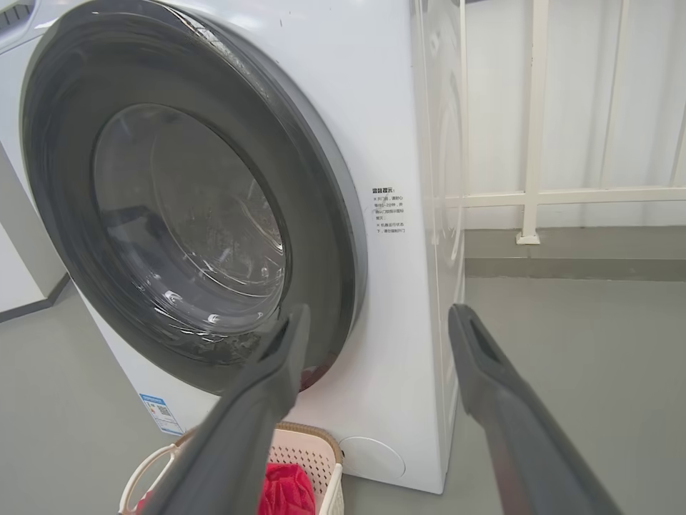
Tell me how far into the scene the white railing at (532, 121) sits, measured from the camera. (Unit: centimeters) ~84.6 cm
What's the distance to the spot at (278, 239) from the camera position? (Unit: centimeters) ~41.3 cm
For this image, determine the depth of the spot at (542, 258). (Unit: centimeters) ~91.3 cm
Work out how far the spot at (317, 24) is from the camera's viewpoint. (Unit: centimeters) ~28.6 cm
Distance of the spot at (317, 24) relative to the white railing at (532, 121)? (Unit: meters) ~0.768 m
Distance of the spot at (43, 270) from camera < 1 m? No
